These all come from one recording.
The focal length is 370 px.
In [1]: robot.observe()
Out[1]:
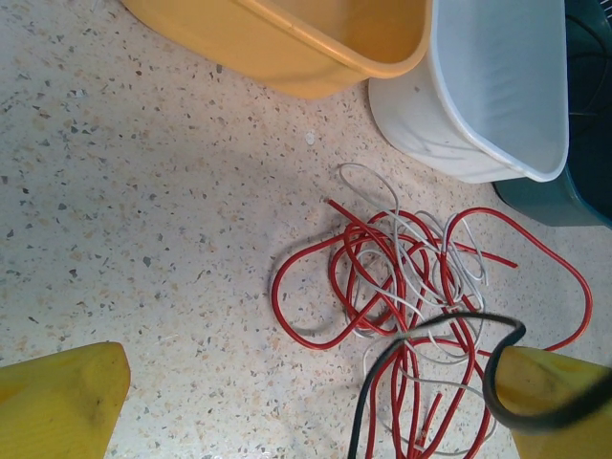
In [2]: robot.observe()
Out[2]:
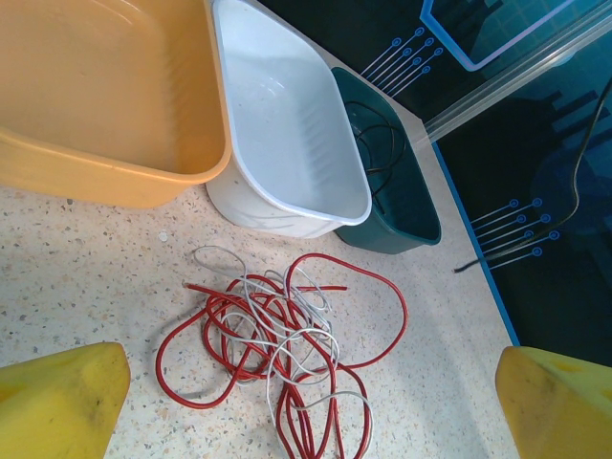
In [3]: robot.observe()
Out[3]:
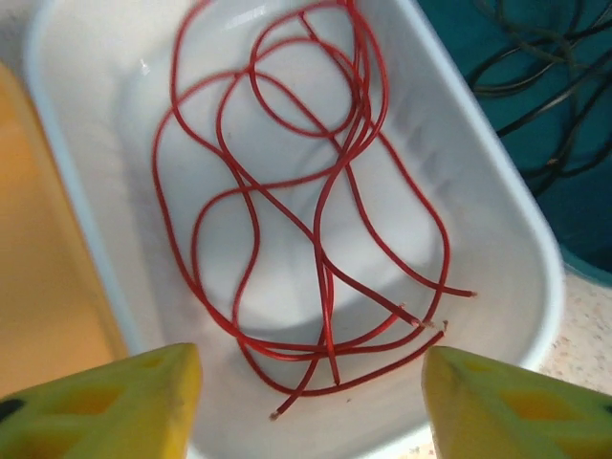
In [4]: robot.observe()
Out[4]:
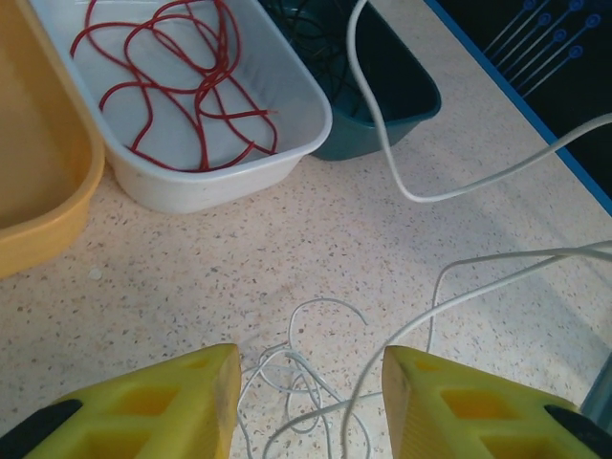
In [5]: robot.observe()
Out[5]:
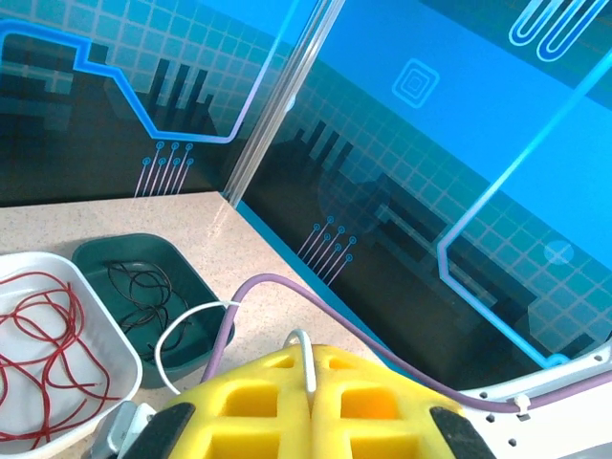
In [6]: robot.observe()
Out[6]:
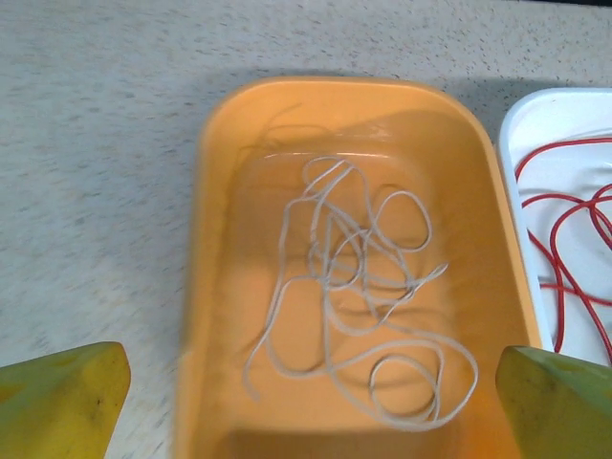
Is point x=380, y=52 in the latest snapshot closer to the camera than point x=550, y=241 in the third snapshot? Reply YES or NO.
NO
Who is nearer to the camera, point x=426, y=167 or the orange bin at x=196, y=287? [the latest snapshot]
orange bin at x=196, y=287
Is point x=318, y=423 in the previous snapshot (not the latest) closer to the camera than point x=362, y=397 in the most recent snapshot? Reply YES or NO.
YES
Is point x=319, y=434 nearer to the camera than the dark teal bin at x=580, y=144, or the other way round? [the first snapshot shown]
point x=319, y=434
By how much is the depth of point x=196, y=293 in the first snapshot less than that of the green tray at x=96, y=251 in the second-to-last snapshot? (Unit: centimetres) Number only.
38.7
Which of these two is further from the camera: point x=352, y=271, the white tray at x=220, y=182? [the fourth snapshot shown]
point x=352, y=271
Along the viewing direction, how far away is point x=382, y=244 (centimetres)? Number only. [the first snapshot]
22.6
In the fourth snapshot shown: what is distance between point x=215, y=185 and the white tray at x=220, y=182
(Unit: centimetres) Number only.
0.5
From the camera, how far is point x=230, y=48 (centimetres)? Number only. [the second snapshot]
40.9
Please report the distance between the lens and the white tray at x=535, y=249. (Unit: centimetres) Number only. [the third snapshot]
13.9
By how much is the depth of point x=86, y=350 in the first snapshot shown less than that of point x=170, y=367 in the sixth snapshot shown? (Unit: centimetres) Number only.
13.1
